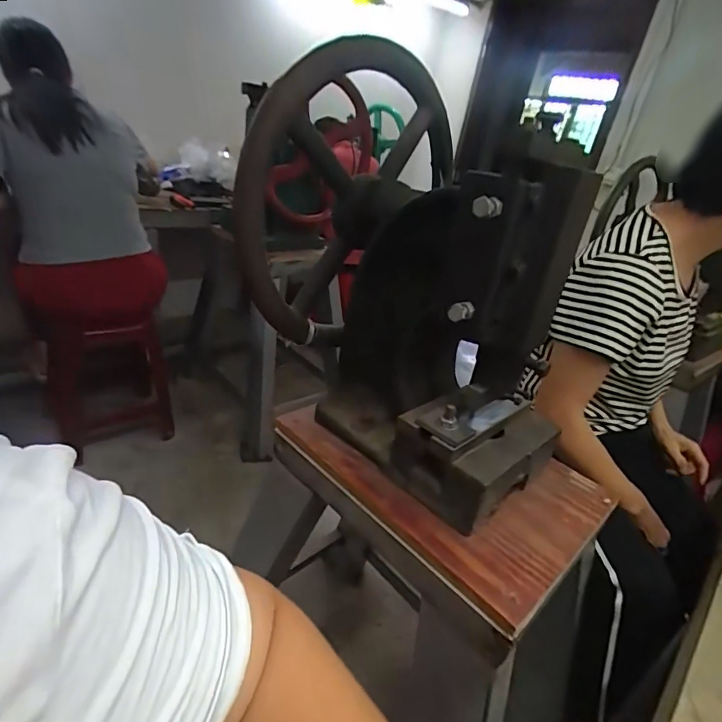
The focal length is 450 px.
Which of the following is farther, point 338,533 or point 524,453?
point 338,533

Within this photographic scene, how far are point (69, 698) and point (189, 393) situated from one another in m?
1.75

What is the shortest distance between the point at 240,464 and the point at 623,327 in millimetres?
1197

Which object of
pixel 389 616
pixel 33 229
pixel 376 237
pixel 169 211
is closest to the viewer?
pixel 376 237

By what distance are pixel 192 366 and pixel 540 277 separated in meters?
1.61

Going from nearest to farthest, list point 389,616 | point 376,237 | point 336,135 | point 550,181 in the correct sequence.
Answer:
point 550,181 < point 376,237 < point 389,616 < point 336,135

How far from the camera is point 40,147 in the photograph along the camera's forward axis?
1158 millimetres

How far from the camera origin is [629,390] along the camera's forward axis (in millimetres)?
834

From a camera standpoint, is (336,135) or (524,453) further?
(336,135)

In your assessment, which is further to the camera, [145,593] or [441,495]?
[441,495]

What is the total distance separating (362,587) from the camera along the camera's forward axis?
116.6 centimetres

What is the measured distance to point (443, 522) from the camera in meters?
0.53

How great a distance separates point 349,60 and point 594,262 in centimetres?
50.8

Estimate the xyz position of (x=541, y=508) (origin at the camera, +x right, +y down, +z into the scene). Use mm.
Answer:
(235, 192, 585)

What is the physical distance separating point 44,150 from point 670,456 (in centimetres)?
164.3

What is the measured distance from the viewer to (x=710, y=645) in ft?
1.31

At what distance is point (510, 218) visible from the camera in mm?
424

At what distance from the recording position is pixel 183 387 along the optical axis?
5.896ft

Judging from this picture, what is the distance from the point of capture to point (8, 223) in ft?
3.80

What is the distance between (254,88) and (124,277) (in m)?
0.70

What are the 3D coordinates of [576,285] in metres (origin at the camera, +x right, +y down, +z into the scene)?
(0.366, -0.128, 0.763)

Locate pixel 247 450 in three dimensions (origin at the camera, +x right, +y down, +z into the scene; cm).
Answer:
(-39.0, 30.9, 154.7)

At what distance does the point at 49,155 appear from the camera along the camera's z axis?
1.16 meters
